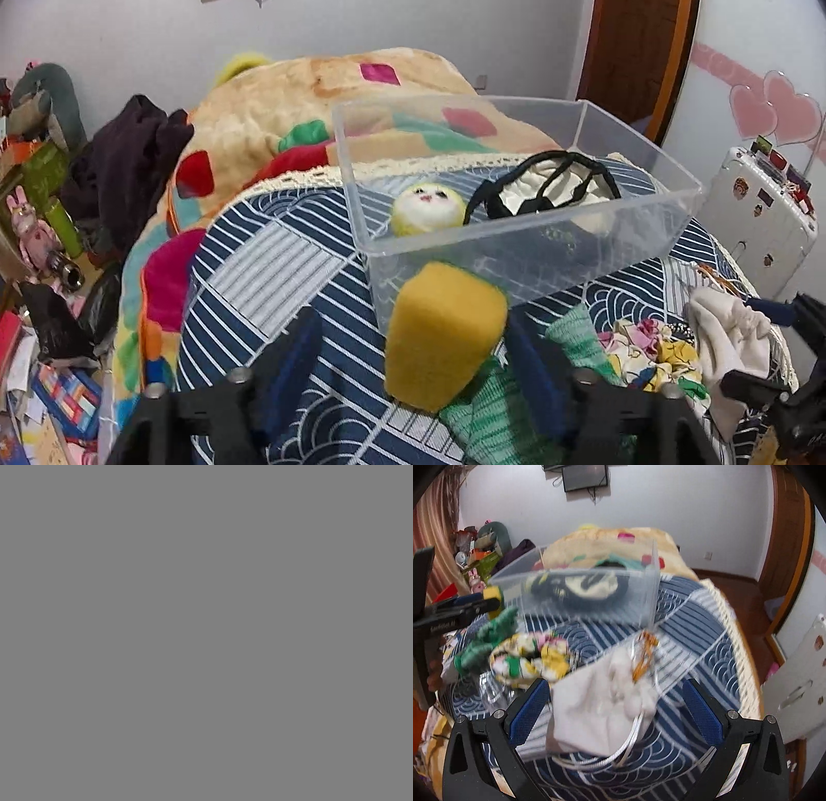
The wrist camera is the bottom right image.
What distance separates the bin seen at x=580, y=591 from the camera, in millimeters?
Around 172 mm.
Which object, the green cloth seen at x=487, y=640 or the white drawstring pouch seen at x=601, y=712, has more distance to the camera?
The green cloth.
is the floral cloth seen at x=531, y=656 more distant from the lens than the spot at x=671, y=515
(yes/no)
No.
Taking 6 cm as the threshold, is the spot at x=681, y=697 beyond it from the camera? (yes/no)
Yes.
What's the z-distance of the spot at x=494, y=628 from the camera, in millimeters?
Around 141 mm.
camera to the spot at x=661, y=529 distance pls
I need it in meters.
Around 1.231 m.
